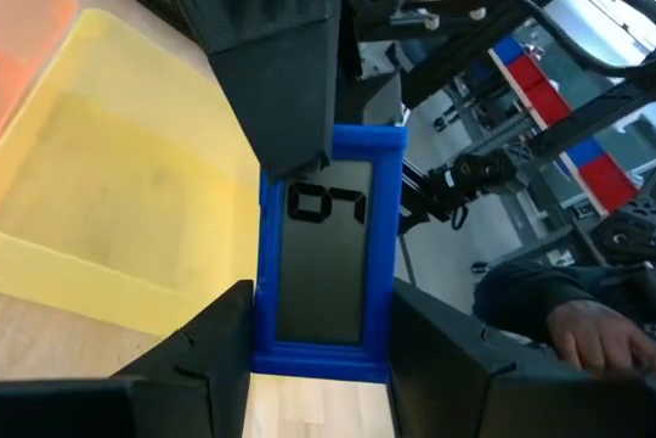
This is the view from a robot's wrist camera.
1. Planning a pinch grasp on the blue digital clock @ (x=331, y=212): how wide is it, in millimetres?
32 millimetres
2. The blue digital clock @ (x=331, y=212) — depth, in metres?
0.094 metres
